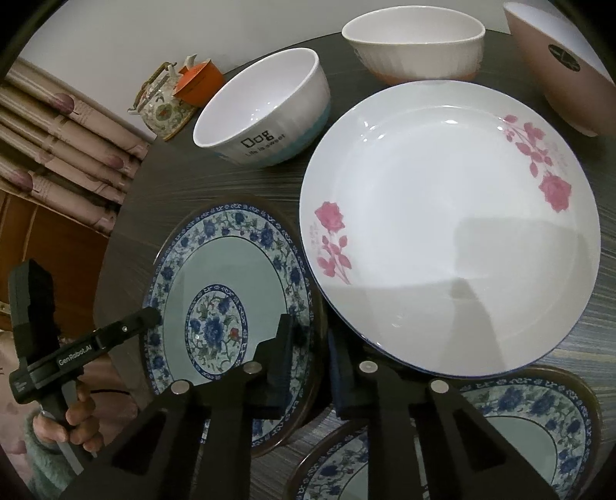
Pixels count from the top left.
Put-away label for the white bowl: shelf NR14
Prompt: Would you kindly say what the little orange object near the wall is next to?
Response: The little orange object is next to a small decorated teapot-shaped item.

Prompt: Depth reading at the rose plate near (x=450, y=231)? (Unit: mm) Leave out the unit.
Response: 106

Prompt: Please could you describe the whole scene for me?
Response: Several plates and bowls are set out on a dark, wood-grained table beside a pale wall. A large white plate with pink flowers sits near plates with blue floral rims, and bowls stand towards the back. Dark gripper jaws reach in from the bottom, and a hand holds a black device at the left.

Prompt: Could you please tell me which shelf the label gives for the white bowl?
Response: Shelf NR14

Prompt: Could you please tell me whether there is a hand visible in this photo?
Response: Yes, there is.

